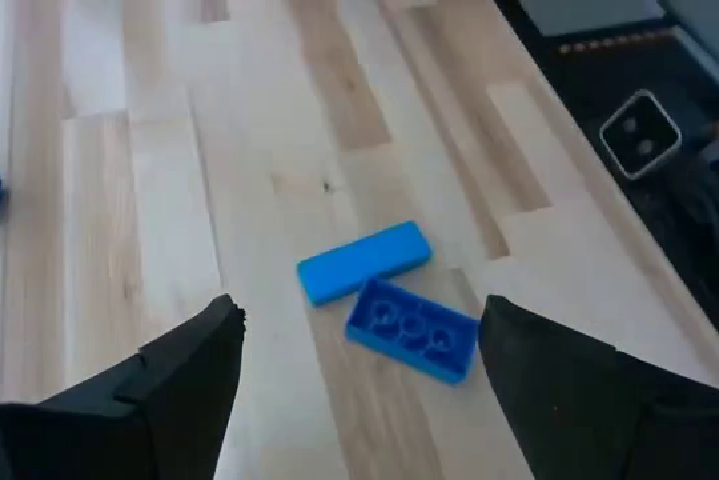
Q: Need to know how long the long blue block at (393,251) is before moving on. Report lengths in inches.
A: 3.0
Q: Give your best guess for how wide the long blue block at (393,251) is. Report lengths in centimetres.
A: 2.2
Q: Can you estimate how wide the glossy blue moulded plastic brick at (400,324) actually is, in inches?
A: 1.3
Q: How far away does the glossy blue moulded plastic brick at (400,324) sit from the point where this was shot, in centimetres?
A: 22.5
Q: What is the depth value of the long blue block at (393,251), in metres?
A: 0.249
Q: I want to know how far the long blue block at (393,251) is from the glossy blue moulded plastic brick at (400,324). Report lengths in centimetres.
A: 4.5
